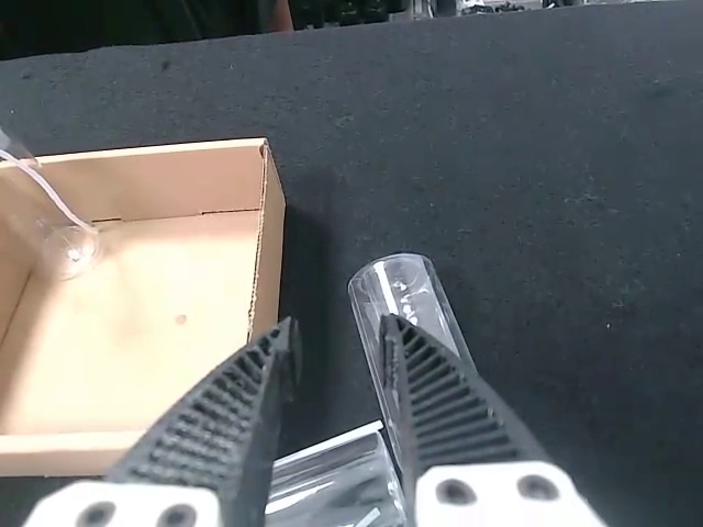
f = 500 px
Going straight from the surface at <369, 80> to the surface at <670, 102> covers 18 centimetres.
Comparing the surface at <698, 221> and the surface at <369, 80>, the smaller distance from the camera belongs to the surface at <698, 221>.
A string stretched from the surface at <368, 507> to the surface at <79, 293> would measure 19 centimetres.
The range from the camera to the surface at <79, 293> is 28 centimetres.
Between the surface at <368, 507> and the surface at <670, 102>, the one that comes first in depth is the surface at <368, 507>.
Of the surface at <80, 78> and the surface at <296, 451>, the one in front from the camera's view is the surface at <296, 451>.
